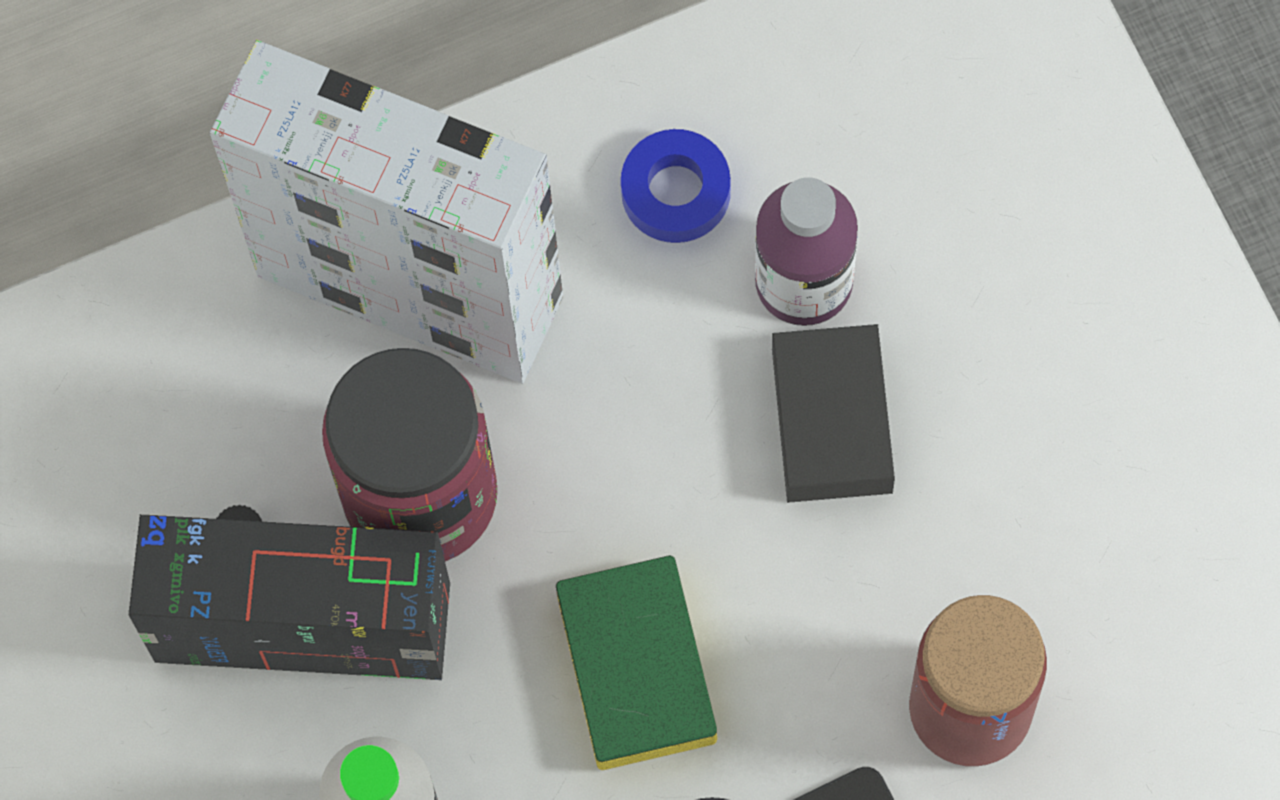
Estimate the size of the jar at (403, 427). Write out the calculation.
Actual span ≈ 10.2 cm
Edge pixels: (388, 349), (423, 530)
Span in the image = sqrt((423 - 388)^2 + (530 - 349)^2) = 184 px
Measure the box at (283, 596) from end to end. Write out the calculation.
Actual span ≈ 17.6 cm
Edge pixels: (131, 587), (448, 606)
Span in the image = sqrt((448 - 131)^2 + (606 - 587)^2) = 318 px
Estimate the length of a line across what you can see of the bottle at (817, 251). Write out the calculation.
Actual span ≈ 5.5 cm
Edge pixels: (756, 249), (855, 253)
Span in the image = sqrt((855 - 756)^2 + (253 - 249)^2) = 99 px
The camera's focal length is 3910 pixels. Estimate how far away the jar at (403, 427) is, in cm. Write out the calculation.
Depth = focal length * actual span / span in the image = 3910 * 10.2 / 184 = 216.8 cm
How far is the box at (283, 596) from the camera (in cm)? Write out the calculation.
Depth = focal length * actual span / span in the image = 3910 * 17.6 / 318 = 216.4 cm
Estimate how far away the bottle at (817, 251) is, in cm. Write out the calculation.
Depth = focal length * actual span / span in the image = 3910 * 5.5 / 99 = 217.2 cm
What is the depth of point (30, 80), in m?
2.345
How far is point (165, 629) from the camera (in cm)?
212.7
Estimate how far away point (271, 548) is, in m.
2.112
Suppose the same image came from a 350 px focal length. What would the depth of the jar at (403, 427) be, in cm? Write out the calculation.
Depth = focal length * actual span / span in the image = 350 * 10.2 / 184 = 19.4 cm
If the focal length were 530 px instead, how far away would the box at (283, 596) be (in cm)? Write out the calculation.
Depth = focal length * actual span / span in the image = 530 * 17.6 / 318 = 29.3 cm
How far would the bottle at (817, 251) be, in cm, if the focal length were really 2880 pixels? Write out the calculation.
Depth = focal length * actual span / span in the image = 2880 * 5.5 / 99 = 160.0 cm
